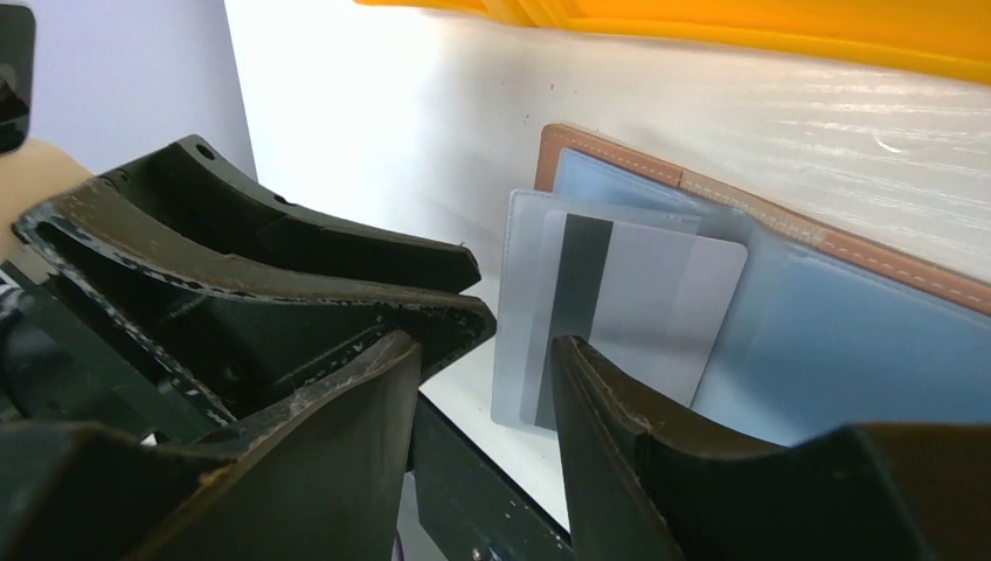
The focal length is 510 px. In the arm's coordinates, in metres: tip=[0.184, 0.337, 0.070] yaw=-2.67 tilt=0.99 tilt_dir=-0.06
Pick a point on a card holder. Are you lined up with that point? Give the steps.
Card holder: pixel (851, 345)
Where the gripper would land if lowered vertically: (533, 320)
Offset right in the image ≈ 0.073 m
Offset up in the image ≈ 0.013 m (measured in the arm's xy plane; from this camera angle, the point appears below the landing spot)
Image right, in the arm's axes = (cos(yaw), sin(yaw)) = (cos(-2.67), sin(-2.67)) = (-0.891, -0.454)
Image up, in the arm's axes = (-sin(yaw), cos(yaw)) = (0.454, -0.891)
Move = offset right · image right + offset up · image up = 0.073 · (-0.891, -0.454) + 0.013 · (0.454, -0.891) = (-0.059, -0.045) m
New position = tip + move = (0.184, 0.337) + (-0.059, -0.045) = (0.125, 0.292) m
Distance to move = √((-0.059)² + (-0.045)²) = 0.074 m
Lined up (within 0.02 m)? 0.074 ≥ 0.02, so no
